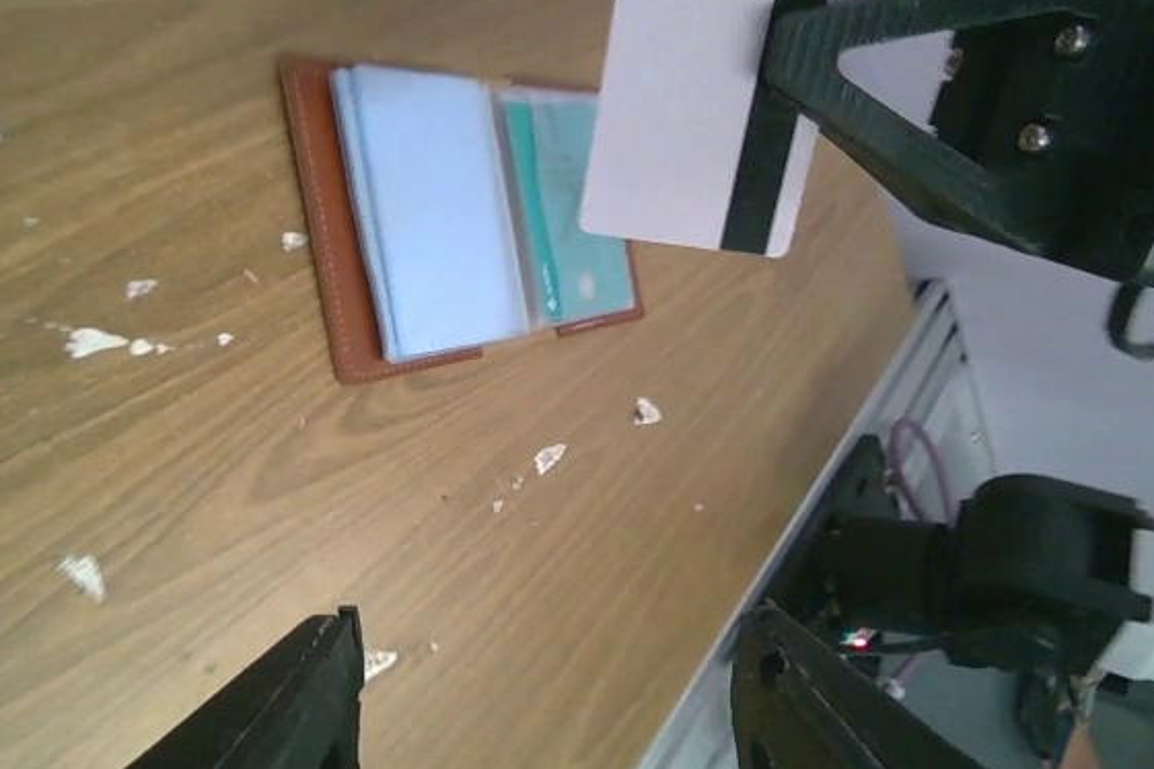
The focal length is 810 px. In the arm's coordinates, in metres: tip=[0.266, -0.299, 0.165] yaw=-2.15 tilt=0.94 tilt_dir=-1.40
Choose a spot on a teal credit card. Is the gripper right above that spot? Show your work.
Teal credit card: pixel (581, 270)
Spot straight below the gripper: (111, 569)
Offset right in the picture ≈ 0.170 m
Offset up in the picture ≈ 0.108 m
Picture right, in the arm's axes = (cos(yaw), sin(yaw)) = (cos(-2.15), sin(-2.15)) = (-0.547, -0.837)
Picture up, in the arm's axes = (-sin(yaw), cos(yaw)) = (0.837, -0.547)
Move = offset right * picture right + offset up * picture up = 0.170 * (-0.547, -0.837) + 0.108 * (0.837, -0.547) = (-0.003, -0.201) m
New position = tip + move = (0.266, -0.299) + (-0.003, -0.201) = (0.263, -0.500) m
Distance to move = sqrt((-0.003)^2 + (-0.201)^2) = 0.201 m
Lined up (within 0.02 m)? 0.201 >= 0.02, so no
